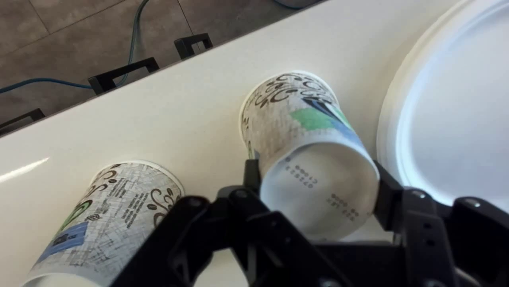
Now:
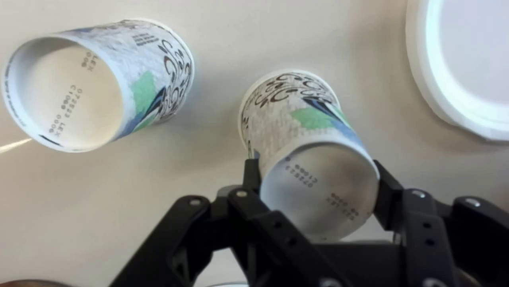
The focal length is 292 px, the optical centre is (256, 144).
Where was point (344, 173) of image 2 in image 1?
moved
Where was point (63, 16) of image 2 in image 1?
[60, 163]
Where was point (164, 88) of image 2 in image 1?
hidden
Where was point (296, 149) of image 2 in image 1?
moved
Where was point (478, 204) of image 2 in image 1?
on the gripper
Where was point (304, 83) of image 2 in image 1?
moved
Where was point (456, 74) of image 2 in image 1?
[430, 180]
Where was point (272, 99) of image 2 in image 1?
moved
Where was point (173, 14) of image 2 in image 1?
[160, 153]
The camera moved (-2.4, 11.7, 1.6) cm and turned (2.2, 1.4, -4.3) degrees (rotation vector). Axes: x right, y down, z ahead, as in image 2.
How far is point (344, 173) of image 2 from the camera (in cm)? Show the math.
Same point in image 1: it moved, so can't triangulate
Estimated depth ≈ 14.3 cm
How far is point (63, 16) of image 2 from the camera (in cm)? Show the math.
Same point in image 1: (60, 163)
Lens distortion: small
With the camera's turn undone = (60, 163) rotated by (-2.2, -1.4, 4.3) degrees = (48, 159)
Disparity in y = 159 − 16 = 143 px
Pixels from centre = 159 − 144 = 15 px
Depth = (focal length × move down − pixels from centre × move ahead) ÷ disparity = (292 × 11.7 − 15 × 1.6) ÷ 143 = (3416.4 − 24) ÷ 143 = 3392.4 ÷ 143 = 23.7 cm
